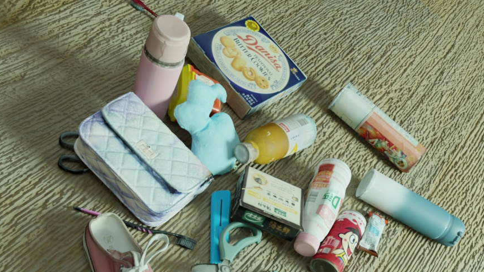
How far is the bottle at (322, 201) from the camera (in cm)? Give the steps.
Endpoints: (338, 159), (303, 255)
Real size ≈ 18.0 cm
Size in pixels = √((338 − 303)² + (255 − 159)²) = 102 px
Focal length ≈ 510 px
Depth = focal length × real size / size in pixels = 510 × 18.0 / 102 = 90.0 cm
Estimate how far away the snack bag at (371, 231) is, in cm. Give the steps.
Endpoints: (379, 214), (367, 253)
Real size ≈ 7.4 cm
Size in pixels = √((379 − 367)² + (253 − 214)²) = 41 px
Depth = focal length × real size / size in pixels = 510 × 7.4 / 41 = 92.0 cm
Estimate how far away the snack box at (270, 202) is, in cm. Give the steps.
Endpoints: (231, 202), (302, 228)
Real size ≈ 12.4 cm
Size in pixels = √((302 − 231)² + (228 − 202)²) = 76 px
Depth = focal length × real size / size in pixels = 510 × 12.4 / 76 = 83.2 cm
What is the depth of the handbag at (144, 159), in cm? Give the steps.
Endpoints: (94, 113), (184, 206)
Real size ≈ 20.1 cm
Size in pixels = √((184 − 94)² + (206 − 113)²) = 129 px
Depth = focal length × real size / size in pixels = 510 × 20.1 / 129 = 79.5 cm
